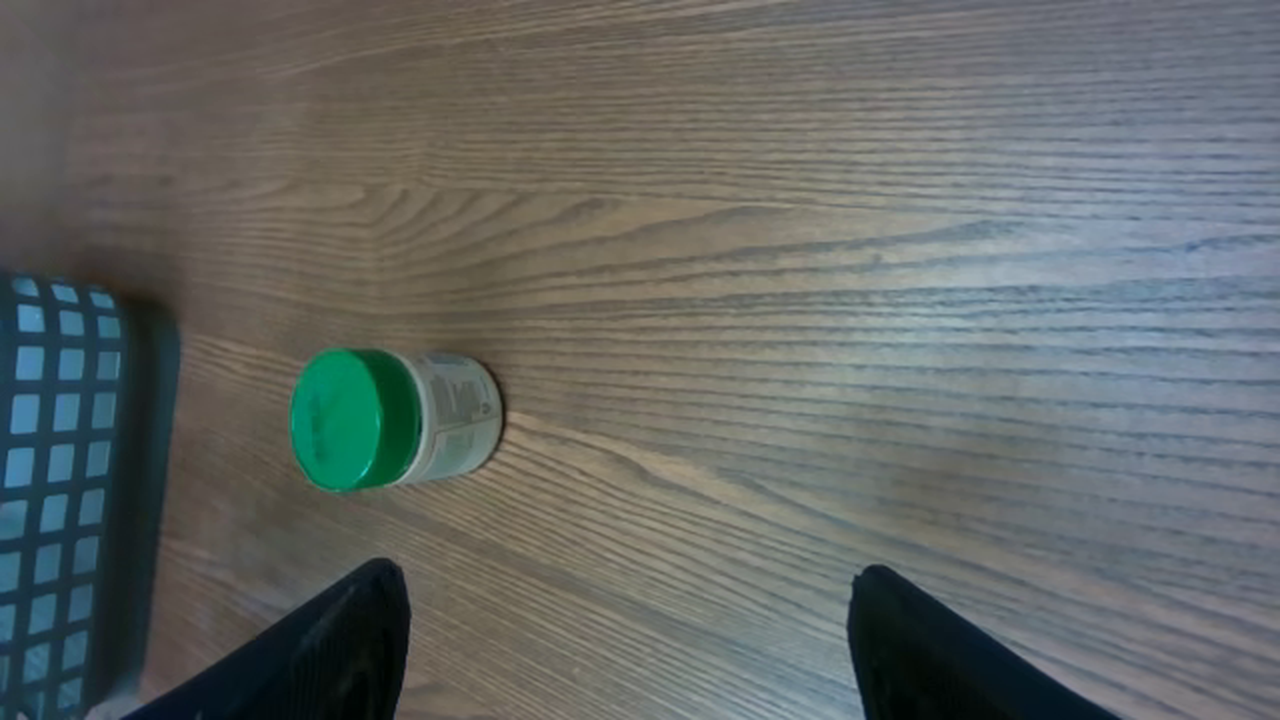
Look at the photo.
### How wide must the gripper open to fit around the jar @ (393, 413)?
5.9 centimeters

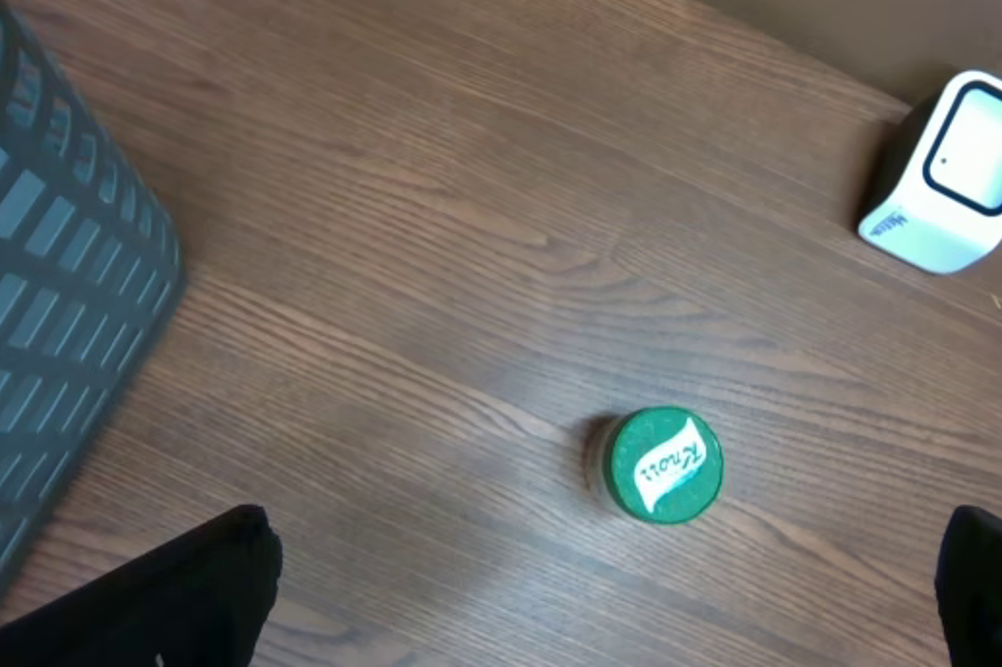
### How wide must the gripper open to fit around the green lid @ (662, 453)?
6.7 centimeters

